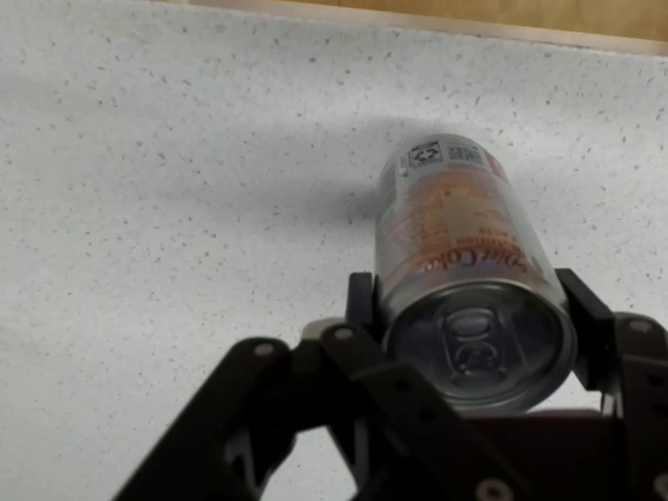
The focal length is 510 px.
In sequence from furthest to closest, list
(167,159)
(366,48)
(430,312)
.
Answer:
(167,159) → (366,48) → (430,312)

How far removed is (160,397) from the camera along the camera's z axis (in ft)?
1.27

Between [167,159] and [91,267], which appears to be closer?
[167,159]

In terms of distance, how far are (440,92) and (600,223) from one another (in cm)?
11.1

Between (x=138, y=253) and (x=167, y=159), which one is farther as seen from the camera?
(x=138, y=253)

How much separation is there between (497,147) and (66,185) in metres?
0.23

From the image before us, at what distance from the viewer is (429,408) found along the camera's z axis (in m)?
0.09

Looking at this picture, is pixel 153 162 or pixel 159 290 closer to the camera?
pixel 153 162

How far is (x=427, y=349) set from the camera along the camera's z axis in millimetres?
145

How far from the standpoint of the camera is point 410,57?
225mm

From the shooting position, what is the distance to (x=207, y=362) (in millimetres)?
357

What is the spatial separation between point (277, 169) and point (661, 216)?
0.20m

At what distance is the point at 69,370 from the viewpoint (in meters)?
0.38

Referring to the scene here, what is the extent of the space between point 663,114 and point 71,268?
0.34m

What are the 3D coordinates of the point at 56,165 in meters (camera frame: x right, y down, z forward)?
(-0.148, -0.046, 0.282)

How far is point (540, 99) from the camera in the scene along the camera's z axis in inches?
8.95

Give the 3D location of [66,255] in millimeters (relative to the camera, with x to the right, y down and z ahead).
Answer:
(-160, 3, 317)

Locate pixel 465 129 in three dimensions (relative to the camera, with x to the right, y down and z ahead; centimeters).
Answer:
(6.3, -5.8, 24.0)

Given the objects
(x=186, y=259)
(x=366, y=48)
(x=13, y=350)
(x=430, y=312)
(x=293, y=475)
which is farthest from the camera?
(x=293, y=475)

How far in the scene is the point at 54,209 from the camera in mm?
299

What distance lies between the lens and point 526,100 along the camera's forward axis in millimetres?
229

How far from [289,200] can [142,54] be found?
9.8cm

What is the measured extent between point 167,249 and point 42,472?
0.30 meters
